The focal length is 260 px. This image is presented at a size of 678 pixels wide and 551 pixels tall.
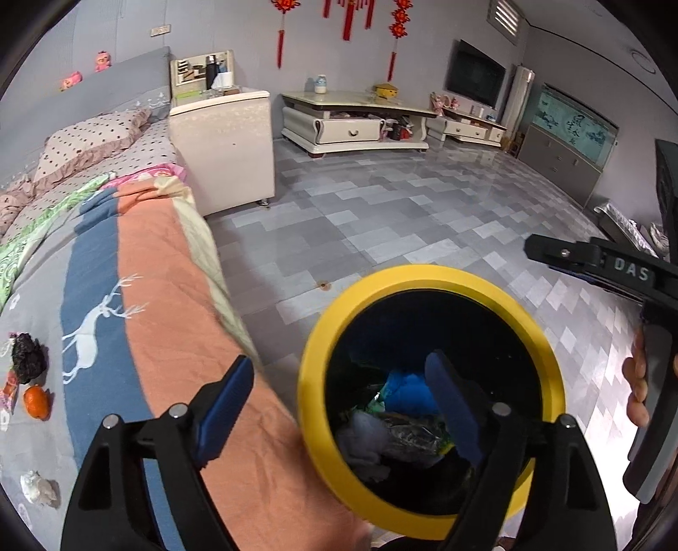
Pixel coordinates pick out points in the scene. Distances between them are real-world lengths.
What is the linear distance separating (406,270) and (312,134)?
180.3 centimetres

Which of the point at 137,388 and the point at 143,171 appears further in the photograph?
the point at 143,171

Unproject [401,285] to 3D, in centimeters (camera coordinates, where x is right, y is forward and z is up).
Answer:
(6.6, 26.9, 0.5)

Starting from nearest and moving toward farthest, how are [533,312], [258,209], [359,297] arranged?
1. [359,297]
2. [533,312]
3. [258,209]

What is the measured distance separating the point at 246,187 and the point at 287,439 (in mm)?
1207

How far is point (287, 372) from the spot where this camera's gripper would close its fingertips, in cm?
65.8

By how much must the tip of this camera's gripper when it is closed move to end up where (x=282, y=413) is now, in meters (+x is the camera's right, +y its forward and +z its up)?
(-0.050, 0.081, -0.076)

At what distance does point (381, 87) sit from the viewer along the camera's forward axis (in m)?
2.041

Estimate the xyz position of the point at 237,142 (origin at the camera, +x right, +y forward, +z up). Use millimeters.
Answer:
(-449, 953, 648)

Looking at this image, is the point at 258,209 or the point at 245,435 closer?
the point at 245,435

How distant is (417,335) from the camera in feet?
1.061

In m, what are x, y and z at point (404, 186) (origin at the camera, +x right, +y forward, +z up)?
(0.446, 1.631, 0.695)

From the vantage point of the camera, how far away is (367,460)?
0.279 meters

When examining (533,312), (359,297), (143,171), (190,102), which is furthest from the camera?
(533,312)

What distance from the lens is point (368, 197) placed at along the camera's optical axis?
4.763ft

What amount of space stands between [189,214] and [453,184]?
199.2 centimetres

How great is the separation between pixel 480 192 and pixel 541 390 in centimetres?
209.2

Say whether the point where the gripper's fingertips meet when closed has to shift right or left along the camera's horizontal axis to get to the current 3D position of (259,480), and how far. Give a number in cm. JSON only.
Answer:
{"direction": "left", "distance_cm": 6.2}

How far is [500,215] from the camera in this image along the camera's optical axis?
63.62 inches

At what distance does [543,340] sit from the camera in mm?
226

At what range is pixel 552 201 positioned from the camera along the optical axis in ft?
7.497

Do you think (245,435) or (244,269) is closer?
(245,435)

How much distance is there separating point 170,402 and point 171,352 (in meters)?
0.053

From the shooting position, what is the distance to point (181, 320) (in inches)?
9.42

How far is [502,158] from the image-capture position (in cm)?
305.1

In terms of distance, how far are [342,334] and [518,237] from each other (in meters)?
1.751

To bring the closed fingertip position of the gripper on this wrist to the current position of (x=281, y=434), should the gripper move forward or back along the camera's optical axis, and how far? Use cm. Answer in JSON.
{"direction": "forward", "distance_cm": 6.5}
